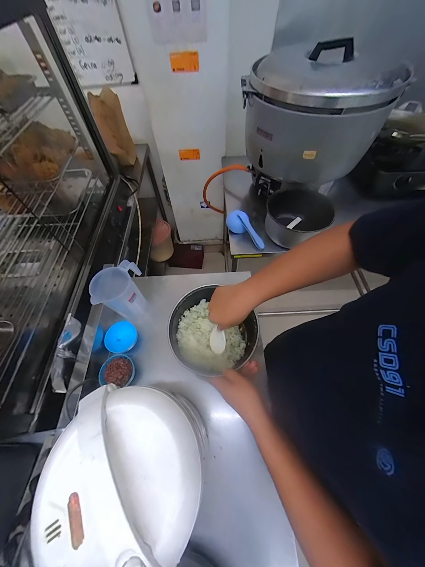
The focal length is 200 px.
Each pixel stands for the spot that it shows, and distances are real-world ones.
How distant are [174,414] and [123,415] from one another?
0.084 meters

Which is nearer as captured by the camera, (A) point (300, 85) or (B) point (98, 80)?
(A) point (300, 85)

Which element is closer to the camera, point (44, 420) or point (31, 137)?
point (44, 420)

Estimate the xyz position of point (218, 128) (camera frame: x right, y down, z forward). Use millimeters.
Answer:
(32, -794, 1021)

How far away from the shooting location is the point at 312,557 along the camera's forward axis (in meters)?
0.259

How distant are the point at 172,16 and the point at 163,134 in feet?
1.380

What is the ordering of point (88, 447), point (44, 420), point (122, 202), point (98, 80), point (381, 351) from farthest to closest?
point (98, 80), point (122, 202), point (44, 420), point (88, 447), point (381, 351)

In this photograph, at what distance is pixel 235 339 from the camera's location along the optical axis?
0.592 metres

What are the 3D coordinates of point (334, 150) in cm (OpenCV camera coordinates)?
(42.1, -45.9, 68.6)

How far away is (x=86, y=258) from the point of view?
0.665 metres

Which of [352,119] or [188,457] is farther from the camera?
[352,119]

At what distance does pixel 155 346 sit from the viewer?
2.256ft

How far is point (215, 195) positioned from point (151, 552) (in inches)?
55.90

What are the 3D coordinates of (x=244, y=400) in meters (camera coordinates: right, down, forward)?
(0.063, 0.230, 0.392)

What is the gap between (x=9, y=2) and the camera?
45.0cm

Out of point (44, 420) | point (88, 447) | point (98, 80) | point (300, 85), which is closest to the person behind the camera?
point (88, 447)

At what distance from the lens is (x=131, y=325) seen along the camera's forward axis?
0.614m

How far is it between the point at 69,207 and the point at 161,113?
26.26 inches

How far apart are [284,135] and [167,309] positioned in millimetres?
719

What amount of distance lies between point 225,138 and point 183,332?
1.048 metres

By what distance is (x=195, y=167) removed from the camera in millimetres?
1223

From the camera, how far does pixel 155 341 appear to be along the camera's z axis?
692 millimetres

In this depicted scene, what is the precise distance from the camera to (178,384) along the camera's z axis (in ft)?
1.841
